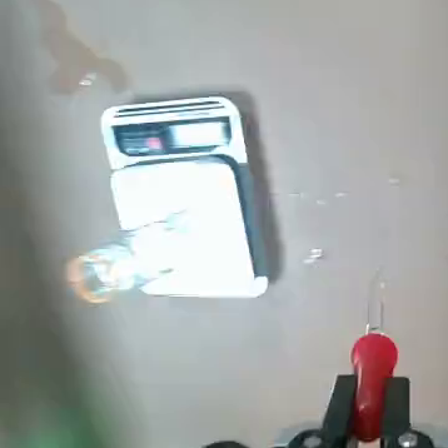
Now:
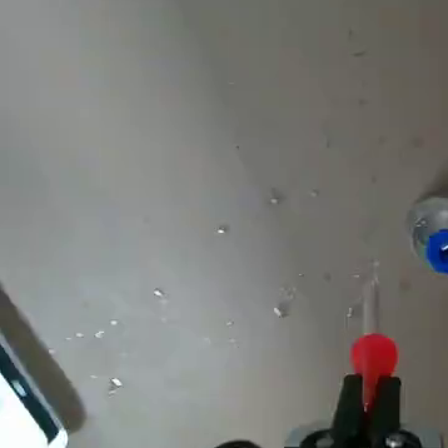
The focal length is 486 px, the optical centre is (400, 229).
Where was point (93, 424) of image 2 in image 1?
[287, 281]
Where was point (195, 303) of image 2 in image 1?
[430, 203]
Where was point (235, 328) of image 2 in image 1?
out of view
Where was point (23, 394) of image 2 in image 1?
[247, 227]
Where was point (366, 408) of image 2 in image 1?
on the gripper
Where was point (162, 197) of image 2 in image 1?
[446, 82]
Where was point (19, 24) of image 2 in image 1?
out of view
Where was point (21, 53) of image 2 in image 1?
out of view
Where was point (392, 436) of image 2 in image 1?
on the gripper
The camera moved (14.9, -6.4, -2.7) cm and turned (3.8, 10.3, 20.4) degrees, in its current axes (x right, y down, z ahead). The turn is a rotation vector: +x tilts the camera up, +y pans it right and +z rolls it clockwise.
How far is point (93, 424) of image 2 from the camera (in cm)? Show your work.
In image 1: (287, 281)
Lens distortion: small
Without the rotation = (287, 281) rotated by (-3.8, -10.3, -20.4) degrees = (223, 372)
Shift in x = 223 − 93 = 130 px
Pixels from centre = 223 − 400 = -177 px
Depth = (focal length × move right − pixels from centre × move ahead) / shift = (486 × 14.9 − (-177) × (-2.7)) / 130 = (7241.4 − 477.9) / 130 = 6763.5 / 130 = 52.0 cm
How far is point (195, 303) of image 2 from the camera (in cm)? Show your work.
In image 1: (430, 203)
Lens distortion: small
Without the rotation = (430, 203) rotated by (-3.8, -10.3, -20.4) degrees = (339, 241)
Shift in x = 339 − 195 = 144 px
Pixels from centre = 339 − 400 = -61 px
Depth = (focal length × move right − pixels from centre × move ahead) / shift = (486 × 14.9 − (-61) × (-2.7)) / 144 = (7241.4 − 164.7) / 144 = 7076.7 / 144 = 49.1 cm
